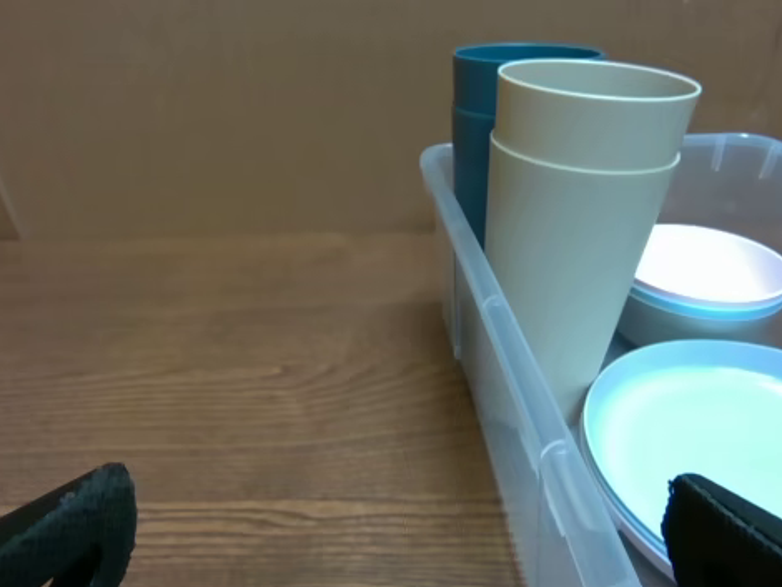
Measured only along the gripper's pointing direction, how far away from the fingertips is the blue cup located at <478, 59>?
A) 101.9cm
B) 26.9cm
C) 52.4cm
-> B) 26.9cm
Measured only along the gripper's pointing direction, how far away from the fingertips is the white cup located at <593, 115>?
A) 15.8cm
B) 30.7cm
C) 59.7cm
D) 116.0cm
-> A) 15.8cm
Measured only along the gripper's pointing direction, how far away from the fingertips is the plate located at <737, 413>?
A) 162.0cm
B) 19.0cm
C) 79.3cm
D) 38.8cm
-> B) 19.0cm
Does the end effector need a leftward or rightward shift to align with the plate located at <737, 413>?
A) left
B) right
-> B) right
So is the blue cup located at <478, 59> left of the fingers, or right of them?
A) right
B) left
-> A) right
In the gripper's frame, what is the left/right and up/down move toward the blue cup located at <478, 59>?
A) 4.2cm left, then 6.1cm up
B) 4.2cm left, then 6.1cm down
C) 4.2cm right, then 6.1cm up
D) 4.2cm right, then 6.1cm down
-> C) 4.2cm right, then 6.1cm up
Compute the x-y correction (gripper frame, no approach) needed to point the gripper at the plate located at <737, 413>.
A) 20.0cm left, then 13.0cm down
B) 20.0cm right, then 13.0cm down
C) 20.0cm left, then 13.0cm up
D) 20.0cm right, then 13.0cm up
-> B) 20.0cm right, then 13.0cm down
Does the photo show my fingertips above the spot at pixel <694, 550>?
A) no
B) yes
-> B) yes
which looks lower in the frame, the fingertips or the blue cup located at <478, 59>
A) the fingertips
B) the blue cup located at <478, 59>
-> A) the fingertips
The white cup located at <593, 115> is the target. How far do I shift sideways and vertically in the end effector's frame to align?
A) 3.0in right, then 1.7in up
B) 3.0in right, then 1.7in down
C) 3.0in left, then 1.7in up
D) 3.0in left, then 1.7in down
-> A) 3.0in right, then 1.7in up
